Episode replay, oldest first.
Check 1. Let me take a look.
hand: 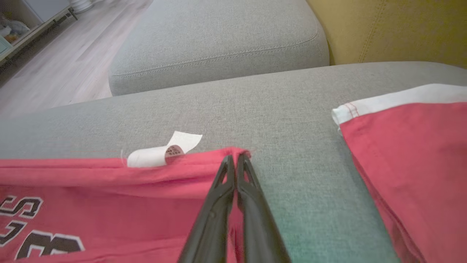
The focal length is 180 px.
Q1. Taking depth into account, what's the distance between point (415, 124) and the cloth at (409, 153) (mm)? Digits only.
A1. 25

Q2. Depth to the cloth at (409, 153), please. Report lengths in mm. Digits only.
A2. 119

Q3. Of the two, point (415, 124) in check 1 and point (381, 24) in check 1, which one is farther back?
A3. point (381, 24) in check 1

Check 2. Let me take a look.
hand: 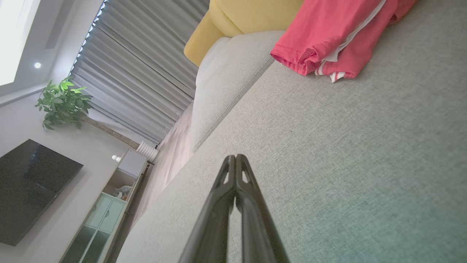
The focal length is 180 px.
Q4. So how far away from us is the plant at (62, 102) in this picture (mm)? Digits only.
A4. 2658

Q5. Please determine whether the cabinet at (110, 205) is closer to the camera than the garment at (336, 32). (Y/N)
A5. N.

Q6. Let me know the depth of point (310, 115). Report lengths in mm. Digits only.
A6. 197

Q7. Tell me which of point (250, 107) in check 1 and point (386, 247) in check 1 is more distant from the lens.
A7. point (250, 107) in check 1

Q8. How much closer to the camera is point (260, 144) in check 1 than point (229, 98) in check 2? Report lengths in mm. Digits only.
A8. 424

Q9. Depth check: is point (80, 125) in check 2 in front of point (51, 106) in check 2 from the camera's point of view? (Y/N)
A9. N.

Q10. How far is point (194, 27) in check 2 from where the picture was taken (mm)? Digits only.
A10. 3156

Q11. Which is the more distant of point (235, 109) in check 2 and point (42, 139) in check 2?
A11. point (42, 139) in check 2

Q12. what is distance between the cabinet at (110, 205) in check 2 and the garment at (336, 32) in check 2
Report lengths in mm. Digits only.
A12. 2649

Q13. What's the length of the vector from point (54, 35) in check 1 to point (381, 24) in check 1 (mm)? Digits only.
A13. 3110

